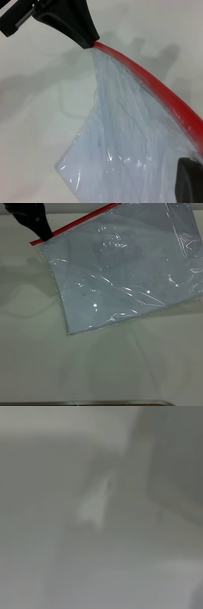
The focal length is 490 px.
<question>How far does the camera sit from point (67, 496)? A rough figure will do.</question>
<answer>236 millimetres</answer>
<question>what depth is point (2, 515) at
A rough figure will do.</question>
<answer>231 millimetres</answer>
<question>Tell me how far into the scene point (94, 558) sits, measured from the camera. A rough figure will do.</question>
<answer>242 millimetres</answer>
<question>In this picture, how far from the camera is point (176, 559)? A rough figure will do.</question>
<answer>250 millimetres</answer>
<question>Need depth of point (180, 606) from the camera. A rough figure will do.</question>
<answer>253 millimetres</answer>
